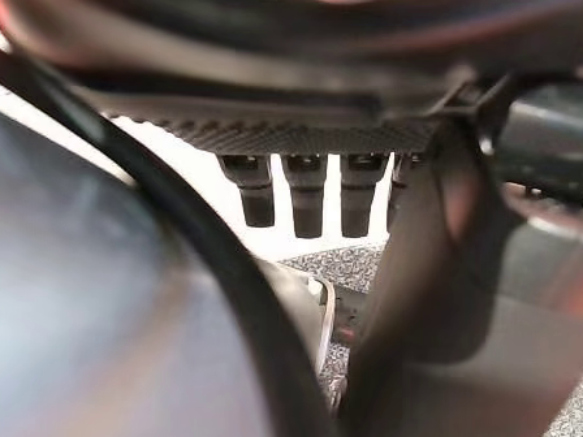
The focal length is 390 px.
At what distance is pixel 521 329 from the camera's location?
0.182ft

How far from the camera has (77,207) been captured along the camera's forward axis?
7.5 centimetres

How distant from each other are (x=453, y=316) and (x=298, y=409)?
34 millimetres

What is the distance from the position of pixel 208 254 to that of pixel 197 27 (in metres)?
0.043

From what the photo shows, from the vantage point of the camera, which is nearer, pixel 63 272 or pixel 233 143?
pixel 63 272

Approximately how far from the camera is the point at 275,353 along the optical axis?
7.5 centimetres

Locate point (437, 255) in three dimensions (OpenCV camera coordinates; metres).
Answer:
(0.023, 0.006, 0.060)

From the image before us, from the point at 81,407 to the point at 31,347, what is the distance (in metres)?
0.017

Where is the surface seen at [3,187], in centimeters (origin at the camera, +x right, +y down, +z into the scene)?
(-4.6, -0.5, 7.1)

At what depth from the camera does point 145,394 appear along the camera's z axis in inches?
3.33

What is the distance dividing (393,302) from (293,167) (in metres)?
0.085

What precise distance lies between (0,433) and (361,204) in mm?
130

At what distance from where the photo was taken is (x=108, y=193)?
0.261ft

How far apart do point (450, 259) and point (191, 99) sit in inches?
1.96

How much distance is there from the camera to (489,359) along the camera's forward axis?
0.059 metres

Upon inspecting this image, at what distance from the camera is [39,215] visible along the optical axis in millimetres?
71

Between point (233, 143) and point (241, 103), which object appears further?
point (233, 143)

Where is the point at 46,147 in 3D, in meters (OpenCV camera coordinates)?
(-0.043, -0.012, 0.078)

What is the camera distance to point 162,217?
0.275 ft

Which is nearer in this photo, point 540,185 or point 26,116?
point 540,185

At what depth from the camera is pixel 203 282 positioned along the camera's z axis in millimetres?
88
